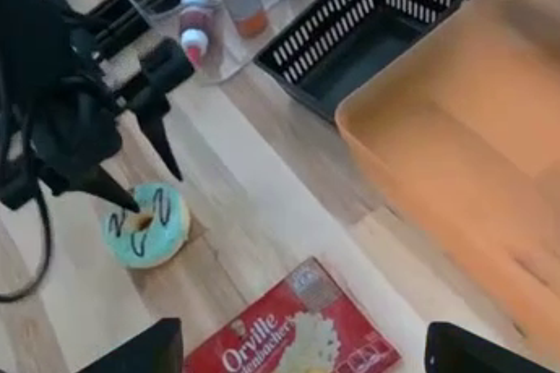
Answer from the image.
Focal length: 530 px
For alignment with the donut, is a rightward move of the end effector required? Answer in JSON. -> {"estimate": false}
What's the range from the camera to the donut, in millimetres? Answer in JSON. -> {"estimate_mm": 461}
